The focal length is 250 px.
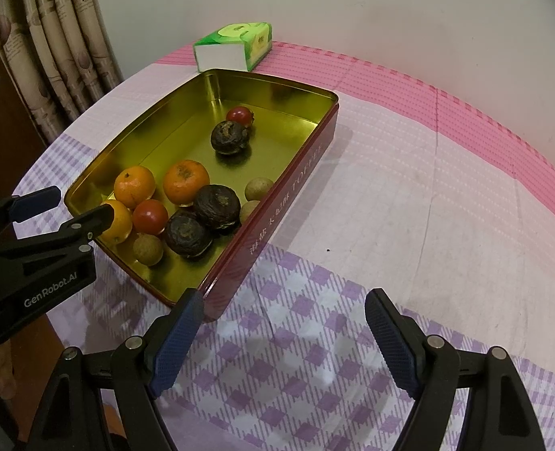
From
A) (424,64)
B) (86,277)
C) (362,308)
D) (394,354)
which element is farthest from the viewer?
(424,64)

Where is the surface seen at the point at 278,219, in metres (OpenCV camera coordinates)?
(0.001, -0.004, 0.195)

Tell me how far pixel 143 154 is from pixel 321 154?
0.195 meters

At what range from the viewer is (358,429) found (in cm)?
11.8

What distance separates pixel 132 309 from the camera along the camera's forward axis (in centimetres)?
16.5

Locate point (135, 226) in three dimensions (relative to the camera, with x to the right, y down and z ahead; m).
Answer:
(-0.118, 0.001, 0.181)

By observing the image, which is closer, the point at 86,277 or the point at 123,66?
the point at 86,277

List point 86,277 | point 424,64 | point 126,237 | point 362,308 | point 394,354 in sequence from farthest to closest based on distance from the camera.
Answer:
1. point 424,64
2. point 126,237
3. point 362,308
4. point 86,277
5. point 394,354

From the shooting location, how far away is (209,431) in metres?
0.120

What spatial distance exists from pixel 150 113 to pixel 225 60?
18.6 centimetres

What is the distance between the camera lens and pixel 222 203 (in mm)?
183

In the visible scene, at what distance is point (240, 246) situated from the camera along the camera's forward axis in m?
0.144

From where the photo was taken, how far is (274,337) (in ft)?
0.511

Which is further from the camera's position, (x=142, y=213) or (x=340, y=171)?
(x=340, y=171)

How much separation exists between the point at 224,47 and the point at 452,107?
38.9 centimetres

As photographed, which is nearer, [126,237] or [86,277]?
[86,277]

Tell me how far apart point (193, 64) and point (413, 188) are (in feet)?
1.461

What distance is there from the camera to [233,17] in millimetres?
412

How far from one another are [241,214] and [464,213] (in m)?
0.223

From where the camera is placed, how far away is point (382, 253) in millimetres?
186

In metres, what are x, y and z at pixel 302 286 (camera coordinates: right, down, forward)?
(0.018, 0.044, 0.174)

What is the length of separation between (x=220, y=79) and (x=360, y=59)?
0.936 ft

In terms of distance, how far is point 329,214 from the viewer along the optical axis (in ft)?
0.676
